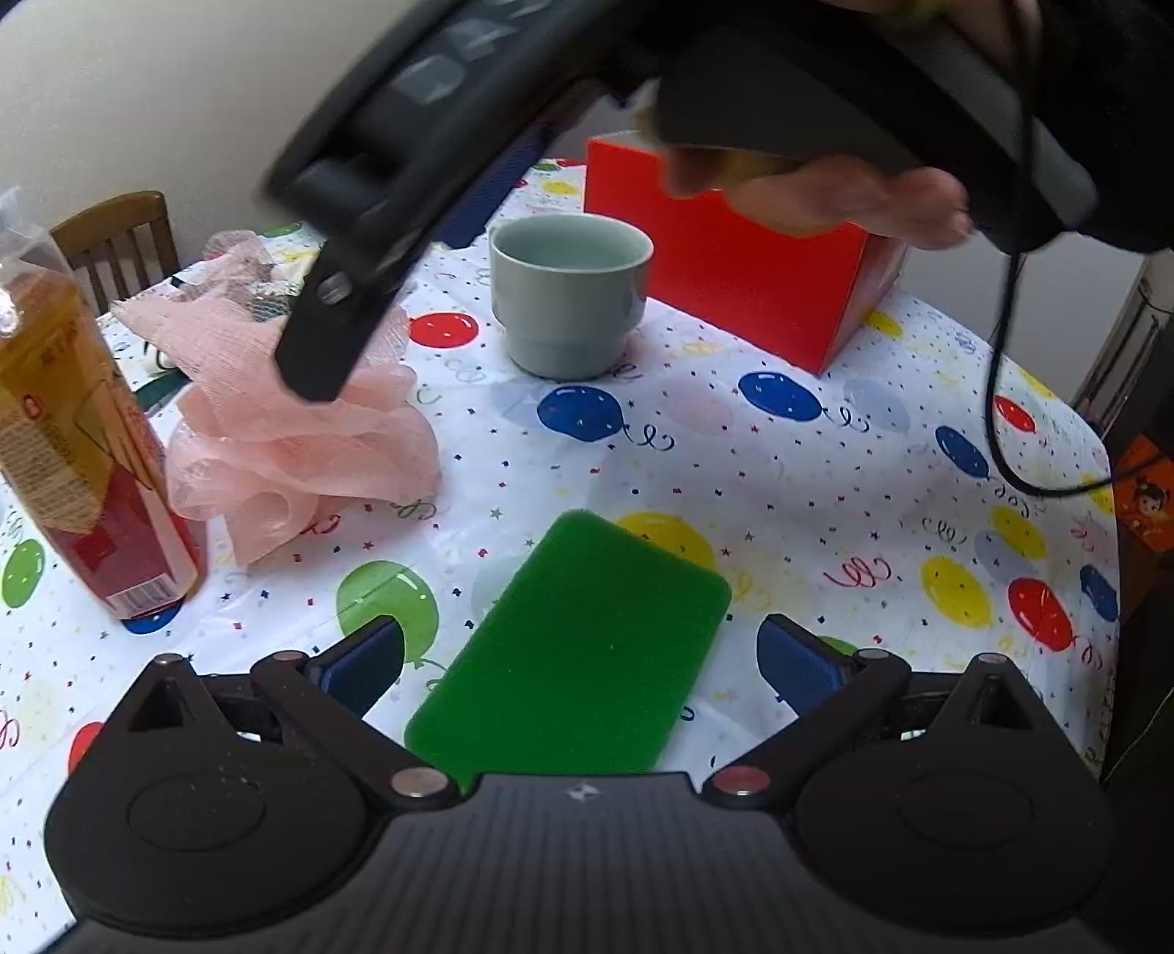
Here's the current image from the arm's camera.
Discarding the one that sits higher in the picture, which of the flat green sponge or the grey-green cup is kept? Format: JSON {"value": "the flat green sponge"}
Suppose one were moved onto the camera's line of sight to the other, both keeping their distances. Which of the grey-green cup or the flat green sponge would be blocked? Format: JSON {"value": "the grey-green cup"}
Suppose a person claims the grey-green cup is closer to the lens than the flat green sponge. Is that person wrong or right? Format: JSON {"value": "wrong"}
